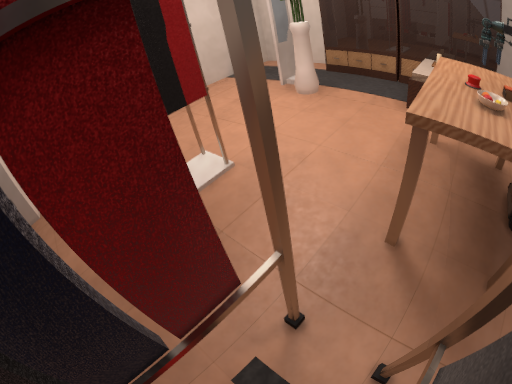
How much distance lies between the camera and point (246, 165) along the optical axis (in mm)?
2147

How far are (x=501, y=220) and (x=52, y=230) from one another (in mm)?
4010

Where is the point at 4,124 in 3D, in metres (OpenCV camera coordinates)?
(-0.275, -0.074, 0.163)

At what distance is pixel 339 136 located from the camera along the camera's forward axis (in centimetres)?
224.8

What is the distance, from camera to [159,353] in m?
0.481

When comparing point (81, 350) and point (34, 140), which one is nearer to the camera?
point (34, 140)

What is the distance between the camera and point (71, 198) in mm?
256

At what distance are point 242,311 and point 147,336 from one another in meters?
0.808

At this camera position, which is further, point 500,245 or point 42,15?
point 500,245

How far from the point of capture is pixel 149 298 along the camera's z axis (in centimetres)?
40.9

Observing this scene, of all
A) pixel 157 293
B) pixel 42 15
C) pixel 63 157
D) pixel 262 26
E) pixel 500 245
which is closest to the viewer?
pixel 42 15

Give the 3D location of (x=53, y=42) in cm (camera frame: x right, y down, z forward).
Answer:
(-22.3, -16.5, 17.2)

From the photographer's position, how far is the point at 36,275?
0.236m

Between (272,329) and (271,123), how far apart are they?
1013 mm

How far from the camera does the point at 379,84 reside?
126.12 inches

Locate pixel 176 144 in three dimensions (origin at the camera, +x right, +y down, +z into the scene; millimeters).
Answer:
(-118, -71, 351)

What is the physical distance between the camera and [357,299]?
1.091 metres

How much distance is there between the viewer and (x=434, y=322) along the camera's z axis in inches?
34.35

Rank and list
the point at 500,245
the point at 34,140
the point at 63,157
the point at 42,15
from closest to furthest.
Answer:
the point at 42,15, the point at 34,140, the point at 63,157, the point at 500,245

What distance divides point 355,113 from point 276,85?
1660 millimetres

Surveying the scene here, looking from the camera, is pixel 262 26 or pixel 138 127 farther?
pixel 262 26

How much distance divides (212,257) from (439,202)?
1653 millimetres

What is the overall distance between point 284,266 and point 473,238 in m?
1.369
